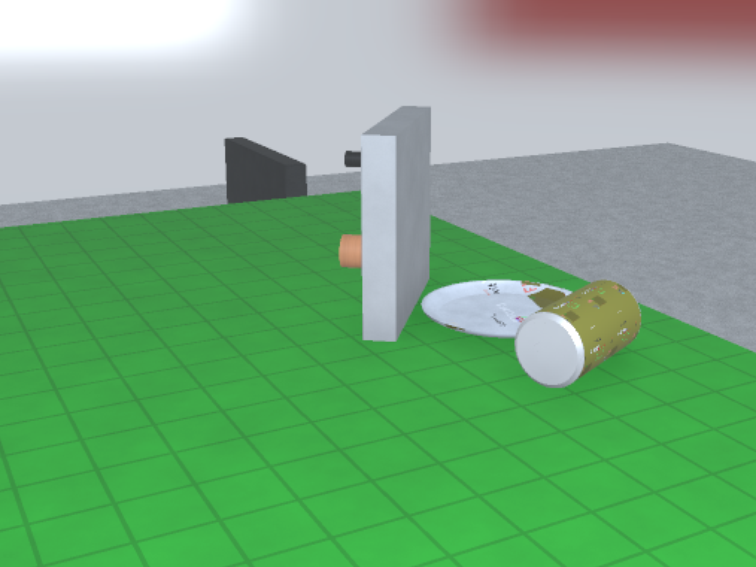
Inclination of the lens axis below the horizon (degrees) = 17
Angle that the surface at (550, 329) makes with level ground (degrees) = 89
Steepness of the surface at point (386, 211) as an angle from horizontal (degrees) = 90
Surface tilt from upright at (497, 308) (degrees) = 90
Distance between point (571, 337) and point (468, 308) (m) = 0.232
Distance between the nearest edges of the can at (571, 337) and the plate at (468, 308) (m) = 0.011
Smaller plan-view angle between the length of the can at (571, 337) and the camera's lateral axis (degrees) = 52
